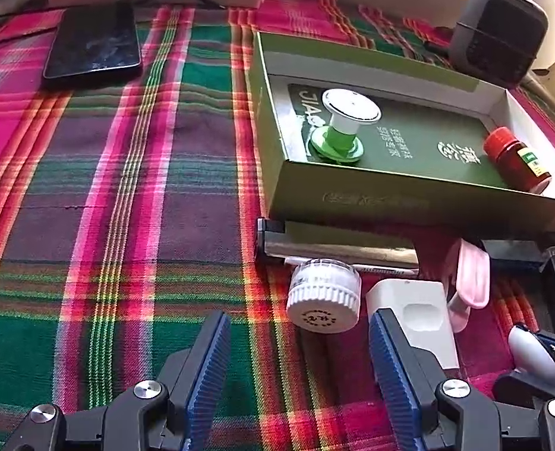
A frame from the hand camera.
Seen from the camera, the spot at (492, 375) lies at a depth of 14.2 centimetres.
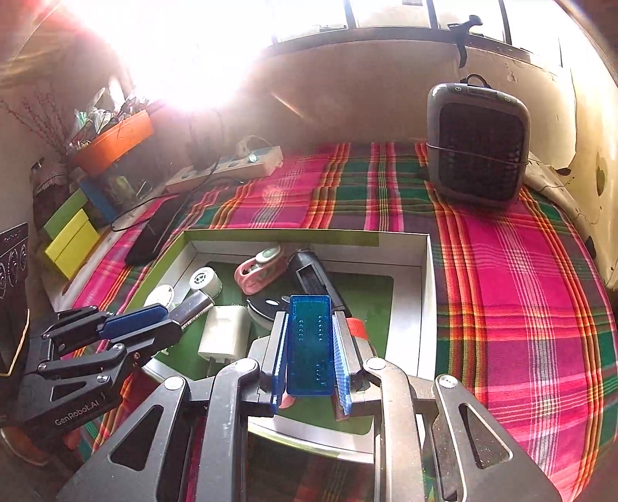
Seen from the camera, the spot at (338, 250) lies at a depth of 18.8 centimetres.
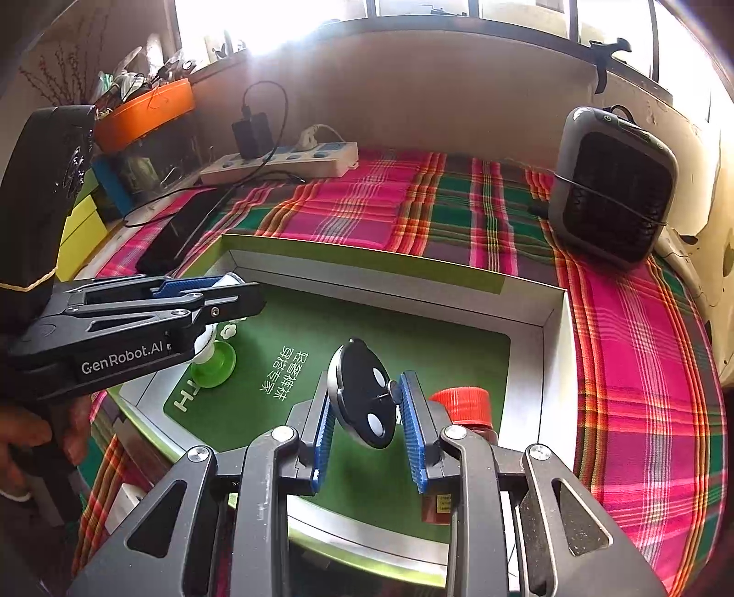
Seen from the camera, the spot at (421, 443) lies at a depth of 7.4 centimetres.
